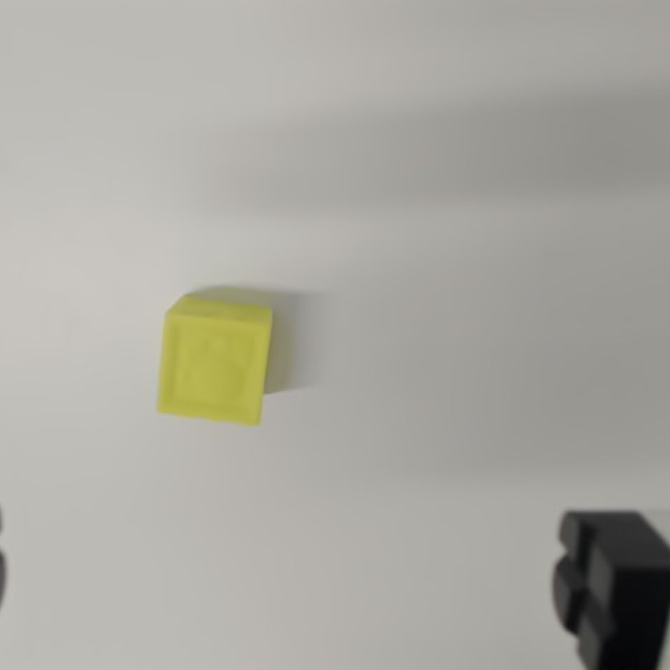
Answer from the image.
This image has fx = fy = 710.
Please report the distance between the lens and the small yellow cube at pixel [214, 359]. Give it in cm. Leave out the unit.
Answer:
36.3
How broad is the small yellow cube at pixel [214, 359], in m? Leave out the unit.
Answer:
0.054
